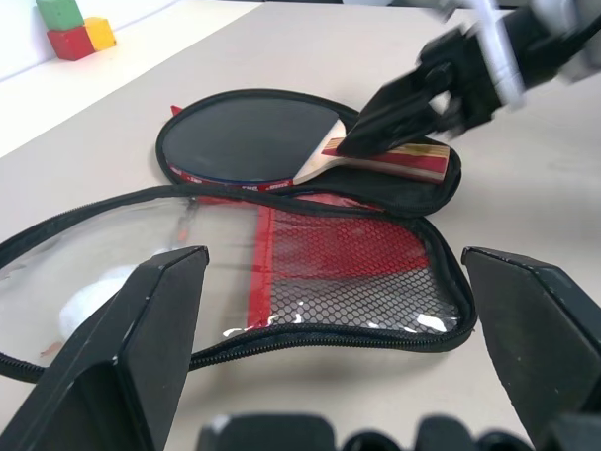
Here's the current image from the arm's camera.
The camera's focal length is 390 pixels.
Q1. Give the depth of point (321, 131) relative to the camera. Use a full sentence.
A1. Point (321, 131) is at a depth of 36.4 centimeters.

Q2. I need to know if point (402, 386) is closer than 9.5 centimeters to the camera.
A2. No

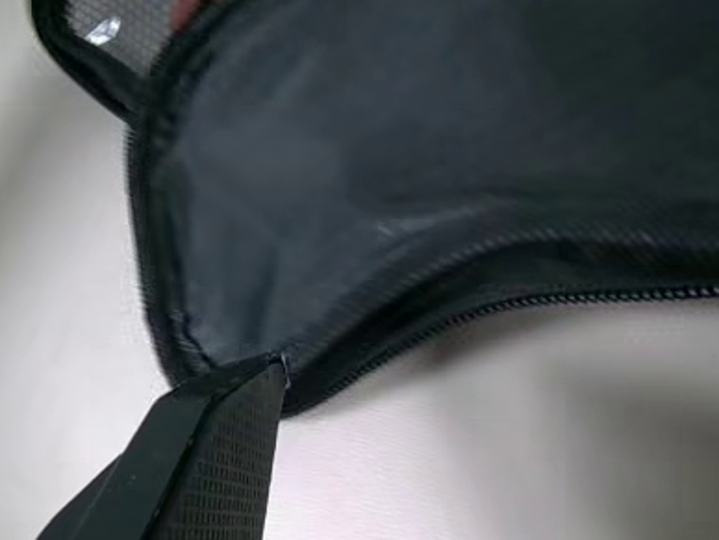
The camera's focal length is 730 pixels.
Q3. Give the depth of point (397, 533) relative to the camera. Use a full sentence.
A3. Point (397, 533) is at a depth of 13.9 centimeters.

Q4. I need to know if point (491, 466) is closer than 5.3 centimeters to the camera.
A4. No

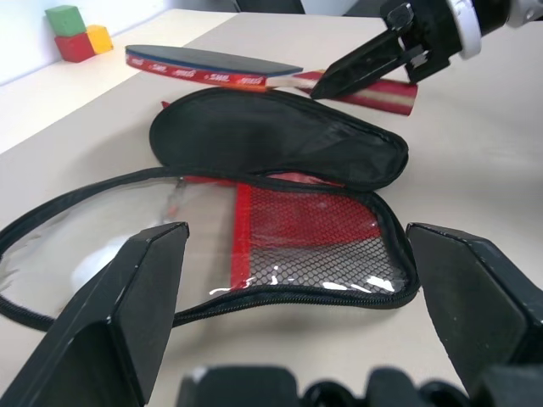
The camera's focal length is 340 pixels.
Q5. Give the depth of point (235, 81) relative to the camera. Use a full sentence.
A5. Point (235, 81) is at a depth of 25.4 centimeters.

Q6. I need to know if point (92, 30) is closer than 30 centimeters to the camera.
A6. No

